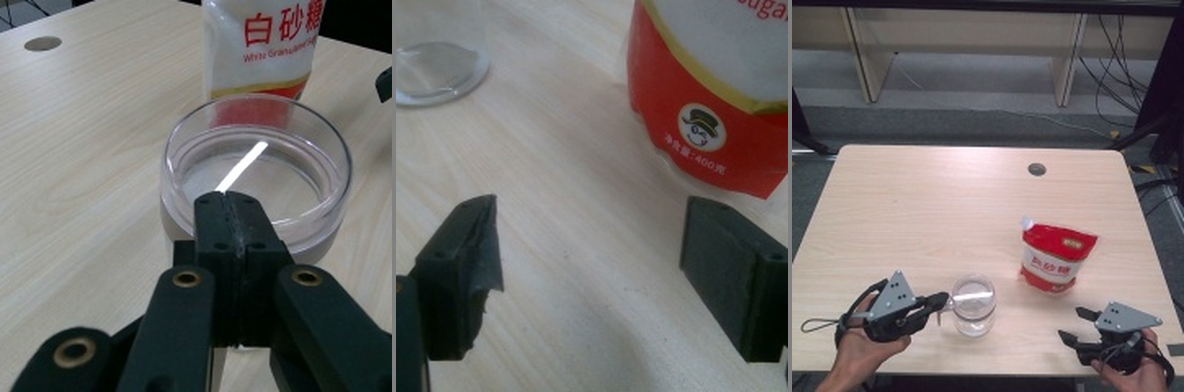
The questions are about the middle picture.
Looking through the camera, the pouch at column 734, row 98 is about 135 mm away.
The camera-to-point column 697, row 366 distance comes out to 135 mm.
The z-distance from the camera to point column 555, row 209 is 170 mm.
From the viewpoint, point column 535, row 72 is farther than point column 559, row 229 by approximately 69 mm.
